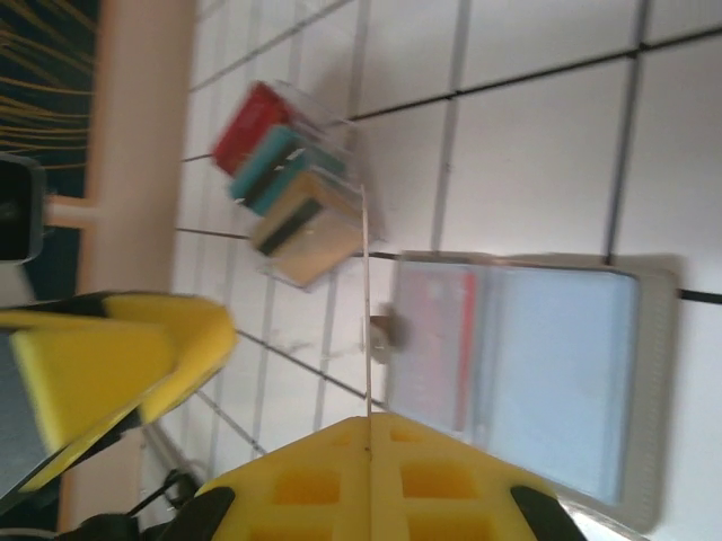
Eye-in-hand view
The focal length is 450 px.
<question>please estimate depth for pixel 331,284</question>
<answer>Approximately 349 mm.</answer>
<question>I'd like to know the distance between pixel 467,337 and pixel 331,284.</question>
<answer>Approximately 140 mm.</answer>
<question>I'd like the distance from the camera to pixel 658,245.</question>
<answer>Approximately 177 mm.</answer>
